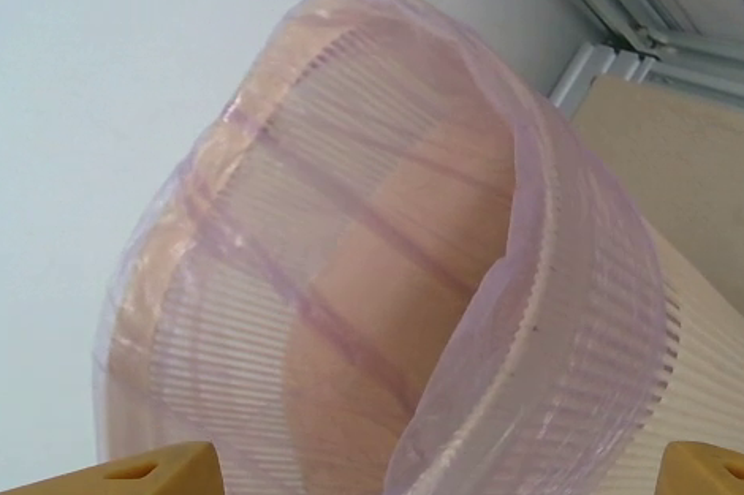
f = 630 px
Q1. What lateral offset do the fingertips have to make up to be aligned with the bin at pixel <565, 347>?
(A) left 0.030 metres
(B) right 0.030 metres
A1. (B) right 0.030 metres

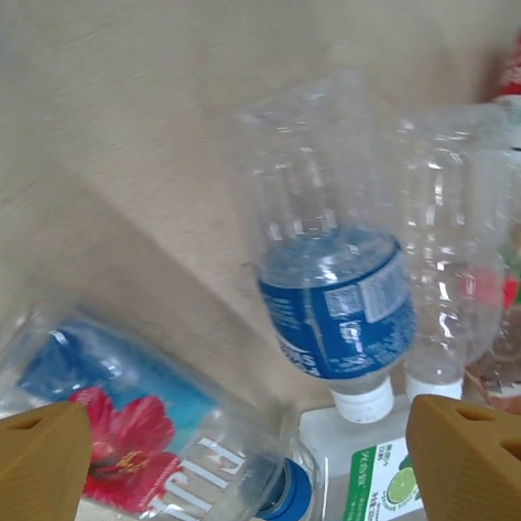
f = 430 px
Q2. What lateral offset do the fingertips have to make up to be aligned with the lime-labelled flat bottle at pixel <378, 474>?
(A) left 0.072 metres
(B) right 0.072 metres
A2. (B) right 0.072 metres

